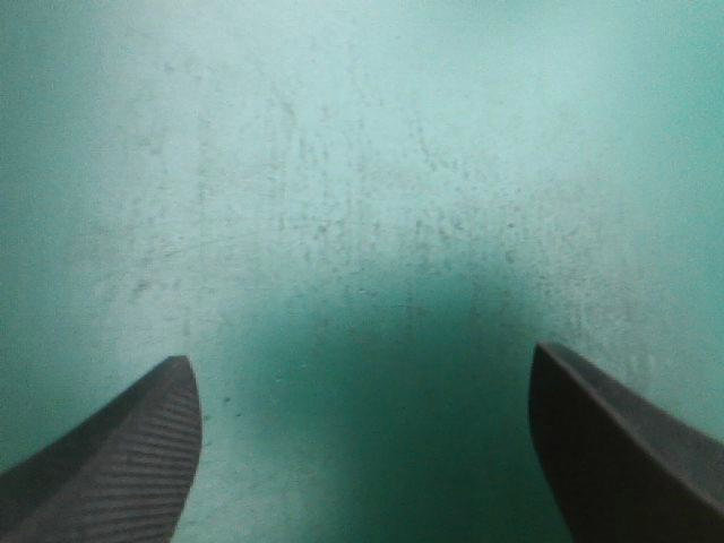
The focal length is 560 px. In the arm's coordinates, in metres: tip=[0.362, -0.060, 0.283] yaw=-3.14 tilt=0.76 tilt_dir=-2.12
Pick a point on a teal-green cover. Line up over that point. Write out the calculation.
Teal-green cover: at (363, 204)
Where the gripper would land: (187, 398)
Gap right in the image ≈ 0.106 m
Gap up in the image ≈ 0.122 m
Image right, in the arm's axes = (cos(yaw), sin(yaw)) = (cos(-3.14), sin(-3.14)) = (-1.000, -0.002)
Image up, in the arm's axes = (-sin(yaw), cos(yaw)) = (0.002, -1.000)
Move = gap right * image right + gap up * image up = 0.106 * (-1.000, -0.002) + 0.122 * (0.002, -1.000) = (-0.106, -0.122) m
New position = tip + move = (0.362, -0.060) + (-0.106, -0.122) = (0.256, -0.182) m
Length of the move = sqrt((-0.106)^2 + (-0.122)^2) = 0.162 m
Lined up to begin with (within 0.02 m)? 0.162 >= 0.02, so no
